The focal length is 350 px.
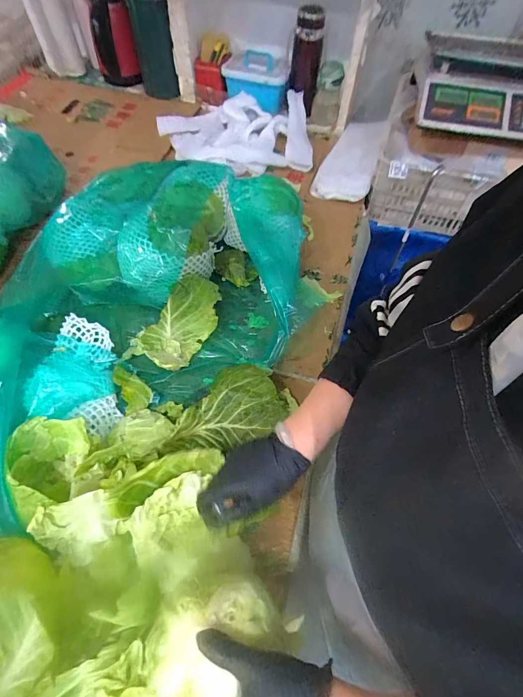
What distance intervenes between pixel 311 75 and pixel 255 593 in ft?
4.115

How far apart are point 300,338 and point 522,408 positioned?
49.5 centimetres

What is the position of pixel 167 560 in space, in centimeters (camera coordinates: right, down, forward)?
(-12.0, 27.1, 44.3)

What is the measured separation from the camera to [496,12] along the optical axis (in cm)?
87.5

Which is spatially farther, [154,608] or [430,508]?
[154,608]

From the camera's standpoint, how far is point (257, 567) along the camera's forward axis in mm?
471

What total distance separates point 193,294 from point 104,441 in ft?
0.983

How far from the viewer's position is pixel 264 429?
520 millimetres

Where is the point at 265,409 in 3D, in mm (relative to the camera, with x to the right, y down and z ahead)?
(6, 93, 524)

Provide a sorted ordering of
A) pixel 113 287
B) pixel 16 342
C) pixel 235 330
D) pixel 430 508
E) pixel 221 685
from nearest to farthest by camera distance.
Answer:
pixel 430 508 < pixel 221 685 < pixel 16 342 < pixel 113 287 < pixel 235 330

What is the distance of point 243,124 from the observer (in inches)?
39.97

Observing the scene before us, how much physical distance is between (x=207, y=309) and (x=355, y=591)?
1.597 ft

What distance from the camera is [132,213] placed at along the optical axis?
2.101 feet

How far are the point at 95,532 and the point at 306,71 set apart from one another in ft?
4.047

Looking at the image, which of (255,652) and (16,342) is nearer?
(255,652)

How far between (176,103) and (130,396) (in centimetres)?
101.9

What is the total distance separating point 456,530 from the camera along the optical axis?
213mm

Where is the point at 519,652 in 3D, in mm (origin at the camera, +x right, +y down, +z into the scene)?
(138, 163, 186)

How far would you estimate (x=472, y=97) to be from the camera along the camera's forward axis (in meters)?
0.740

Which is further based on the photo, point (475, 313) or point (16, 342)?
point (16, 342)

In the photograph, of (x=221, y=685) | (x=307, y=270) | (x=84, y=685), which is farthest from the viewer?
(x=307, y=270)

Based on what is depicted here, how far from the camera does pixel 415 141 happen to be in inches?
32.74

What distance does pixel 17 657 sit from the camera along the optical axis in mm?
413
